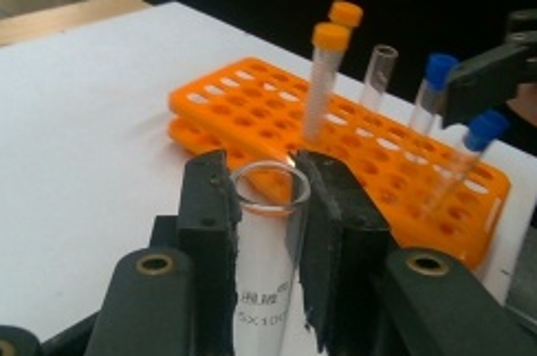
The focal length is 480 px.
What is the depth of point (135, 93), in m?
0.458
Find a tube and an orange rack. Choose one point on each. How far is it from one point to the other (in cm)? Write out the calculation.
Tube: pixel (260, 284), depth ≈ 9.3 cm
Orange rack: pixel (238, 108), depth ≈ 36.8 cm
Offset in the image plane ≈ 7.9 cm
Depth offset = 36.8 - 9.3 = 27.5 cm
Straight-line distance = √(offset in the image plane² + depth offset²) = √(7.9² + 27.5²) = 28.6 cm
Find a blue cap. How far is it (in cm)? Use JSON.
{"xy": [489, 128], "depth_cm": 24.5}
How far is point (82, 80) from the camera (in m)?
0.461
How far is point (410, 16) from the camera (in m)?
1.032
